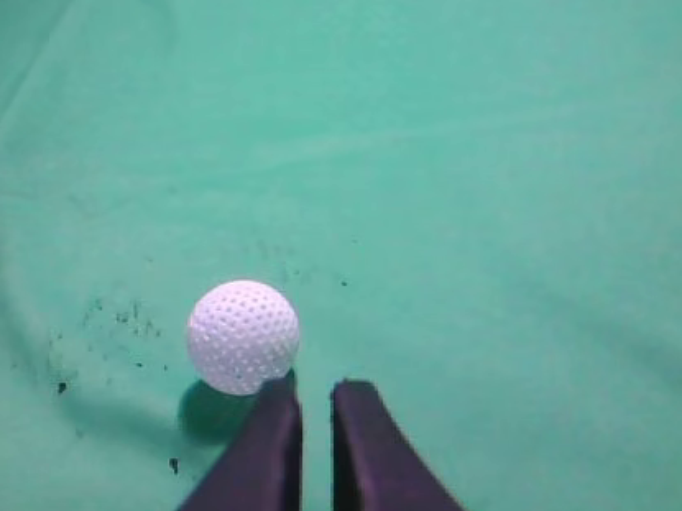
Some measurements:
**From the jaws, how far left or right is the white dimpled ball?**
Left: 0.8 inches.

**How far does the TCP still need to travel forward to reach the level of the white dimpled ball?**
4.9 inches.

